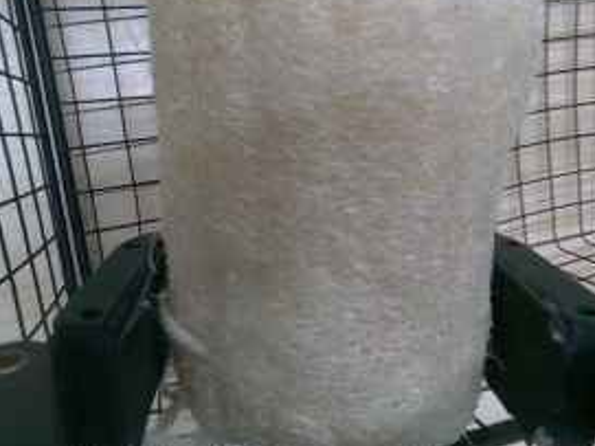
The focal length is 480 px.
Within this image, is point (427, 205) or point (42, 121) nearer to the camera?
point (427, 205)

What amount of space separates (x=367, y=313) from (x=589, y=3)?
0.186 metres

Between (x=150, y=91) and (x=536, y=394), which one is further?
(x=150, y=91)

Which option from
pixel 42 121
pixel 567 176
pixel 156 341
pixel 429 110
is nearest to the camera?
pixel 429 110

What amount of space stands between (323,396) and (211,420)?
2.0cm

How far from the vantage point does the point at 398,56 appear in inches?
2.17

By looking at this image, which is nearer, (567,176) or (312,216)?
(312,216)

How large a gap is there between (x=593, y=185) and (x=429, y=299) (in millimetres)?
172

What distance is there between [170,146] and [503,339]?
0.065 m

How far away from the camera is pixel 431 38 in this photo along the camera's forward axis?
5.5cm

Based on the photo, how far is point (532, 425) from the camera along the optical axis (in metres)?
0.076

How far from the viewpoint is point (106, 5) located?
14.0 cm

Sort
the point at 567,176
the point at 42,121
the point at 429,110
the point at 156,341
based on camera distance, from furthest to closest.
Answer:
the point at 567,176, the point at 42,121, the point at 156,341, the point at 429,110

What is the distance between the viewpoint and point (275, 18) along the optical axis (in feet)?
0.175

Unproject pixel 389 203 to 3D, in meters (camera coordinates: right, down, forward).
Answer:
(0.011, -0.002, 0.061)

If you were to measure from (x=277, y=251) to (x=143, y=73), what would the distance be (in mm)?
107

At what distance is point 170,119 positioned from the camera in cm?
6.3

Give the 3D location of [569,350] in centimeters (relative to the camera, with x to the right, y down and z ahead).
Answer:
(3.9, 1.8, 7.0)

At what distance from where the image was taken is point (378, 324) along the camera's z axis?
65 millimetres

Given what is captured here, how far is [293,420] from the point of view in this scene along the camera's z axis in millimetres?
68

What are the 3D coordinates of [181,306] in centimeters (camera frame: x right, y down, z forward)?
(-1.8, 1.3, 7.3)

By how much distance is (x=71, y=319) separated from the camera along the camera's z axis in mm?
65

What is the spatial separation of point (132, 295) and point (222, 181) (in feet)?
0.089
